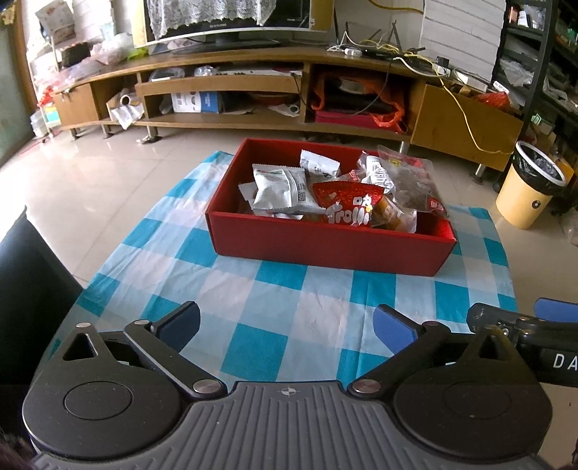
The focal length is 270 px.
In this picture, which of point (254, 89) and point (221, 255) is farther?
point (254, 89)

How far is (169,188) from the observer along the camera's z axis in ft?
2.81

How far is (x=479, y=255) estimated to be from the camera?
34.0cm

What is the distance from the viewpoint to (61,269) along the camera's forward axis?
0.27 meters

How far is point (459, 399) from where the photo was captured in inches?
1.86

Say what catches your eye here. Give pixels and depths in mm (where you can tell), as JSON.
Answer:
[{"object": "silver packet", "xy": [278, 188], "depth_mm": 277}, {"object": "long wooden TV stand", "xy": [252, 83], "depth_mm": 792}, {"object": "red Trolli bag", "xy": [346, 206], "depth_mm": 294}, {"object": "red box", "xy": [325, 246], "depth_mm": 294}, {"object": "black liner", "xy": [527, 175]}]

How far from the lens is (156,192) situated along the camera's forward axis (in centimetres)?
84.0

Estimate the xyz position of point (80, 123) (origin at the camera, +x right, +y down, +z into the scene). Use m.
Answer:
(-1.187, -0.688, 1.086)

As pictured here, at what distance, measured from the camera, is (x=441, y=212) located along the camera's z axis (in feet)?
0.91

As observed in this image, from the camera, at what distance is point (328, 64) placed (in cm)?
80.6

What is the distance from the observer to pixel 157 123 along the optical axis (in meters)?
0.98

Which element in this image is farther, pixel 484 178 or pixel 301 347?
pixel 484 178

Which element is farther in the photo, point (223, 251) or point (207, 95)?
point (207, 95)

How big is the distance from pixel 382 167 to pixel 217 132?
3.248 ft

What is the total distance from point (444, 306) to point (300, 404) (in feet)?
0.99

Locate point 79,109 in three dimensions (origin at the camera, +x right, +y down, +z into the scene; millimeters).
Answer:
(-1152, -742, 1014)

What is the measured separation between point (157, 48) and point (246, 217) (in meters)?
1.42

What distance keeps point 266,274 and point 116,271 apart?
20.4 cm
